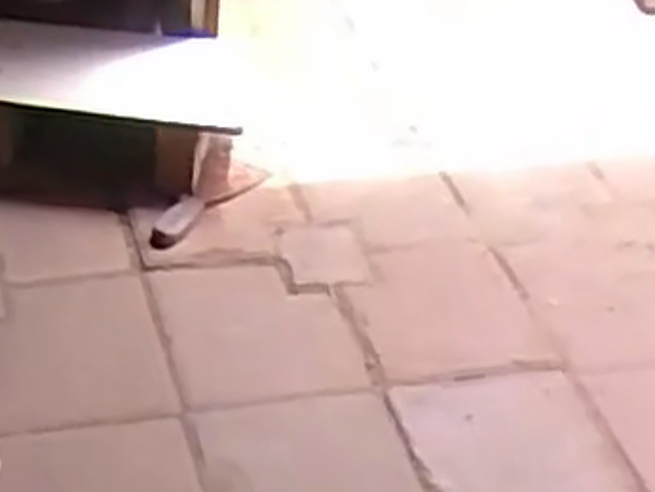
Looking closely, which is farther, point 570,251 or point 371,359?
point 570,251

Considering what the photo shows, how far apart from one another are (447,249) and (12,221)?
0.499 meters

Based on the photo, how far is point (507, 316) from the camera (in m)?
1.338

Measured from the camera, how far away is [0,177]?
4.534ft

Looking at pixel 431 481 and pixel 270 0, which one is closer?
pixel 431 481

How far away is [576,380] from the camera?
4.153 feet

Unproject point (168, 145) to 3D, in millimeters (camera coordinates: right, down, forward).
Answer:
(-181, -114, 1359)

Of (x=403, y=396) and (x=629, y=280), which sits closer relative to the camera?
(x=403, y=396)

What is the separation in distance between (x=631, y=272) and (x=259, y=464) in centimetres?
57.6

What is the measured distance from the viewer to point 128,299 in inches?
50.28

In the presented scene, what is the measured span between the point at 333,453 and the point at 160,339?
221mm

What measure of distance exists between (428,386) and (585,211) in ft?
1.252

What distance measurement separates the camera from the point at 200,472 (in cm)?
109.4

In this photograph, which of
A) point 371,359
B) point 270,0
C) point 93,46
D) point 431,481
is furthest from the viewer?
point 270,0

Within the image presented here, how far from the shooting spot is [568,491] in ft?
3.833

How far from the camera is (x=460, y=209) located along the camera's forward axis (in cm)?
145.0

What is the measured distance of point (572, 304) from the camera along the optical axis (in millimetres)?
1382

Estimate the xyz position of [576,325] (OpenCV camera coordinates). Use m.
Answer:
(0.269, 0.087, 1.346)

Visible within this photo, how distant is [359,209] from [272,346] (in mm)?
212

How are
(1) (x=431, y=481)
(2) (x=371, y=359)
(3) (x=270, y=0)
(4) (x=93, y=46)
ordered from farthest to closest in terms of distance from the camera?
(3) (x=270, y=0), (4) (x=93, y=46), (2) (x=371, y=359), (1) (x=431, y=481)

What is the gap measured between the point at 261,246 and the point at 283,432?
27.3cm

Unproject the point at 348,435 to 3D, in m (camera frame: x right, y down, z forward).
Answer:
(0.020, 0.183, 1.174)

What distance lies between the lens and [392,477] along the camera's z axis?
44.86 inches
